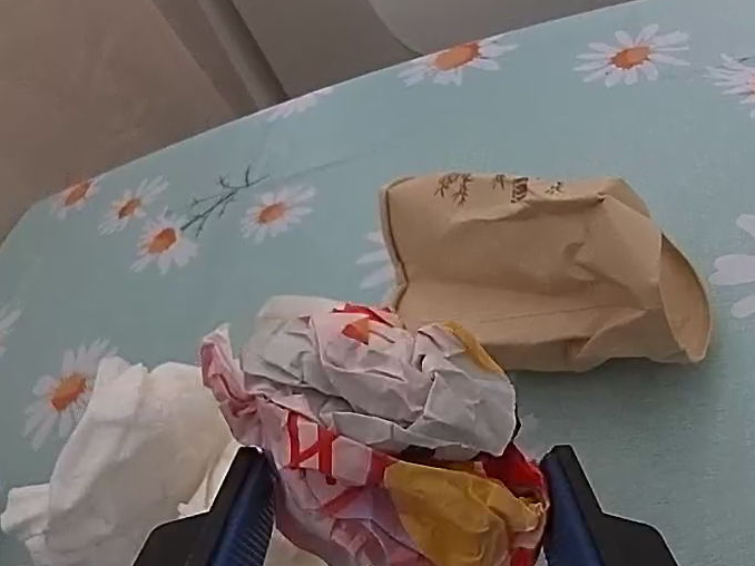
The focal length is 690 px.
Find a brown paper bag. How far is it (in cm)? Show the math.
Position in the image: (560, 273)
Endpoints: (546, 181), (546, 369)
Span in the image = 369 - 181 = 188 px
Actual span ≈ 4.8 cm
Depth = focal length × actual span / span in the image = 690 × 4.8 / 188 = 17.6 cm
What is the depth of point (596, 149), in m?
0.250
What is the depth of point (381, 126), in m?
0.335
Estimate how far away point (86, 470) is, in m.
0.152
